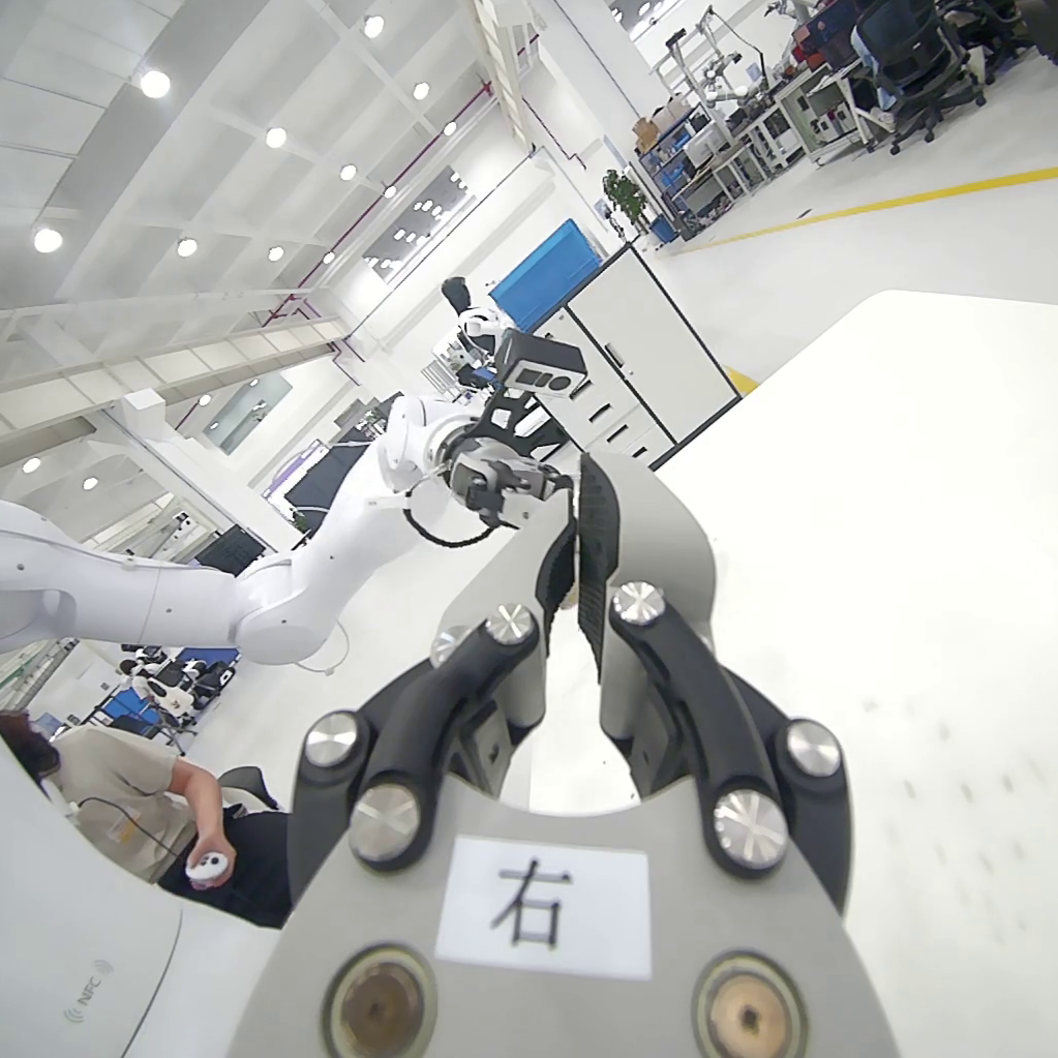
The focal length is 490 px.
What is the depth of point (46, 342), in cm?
384.4
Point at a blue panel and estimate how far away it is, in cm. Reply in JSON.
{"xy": [549, 262], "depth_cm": 238.1}
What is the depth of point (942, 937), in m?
0.179
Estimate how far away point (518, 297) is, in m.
2.437
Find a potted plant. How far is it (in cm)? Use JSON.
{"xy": [625, 201], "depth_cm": 613.6}
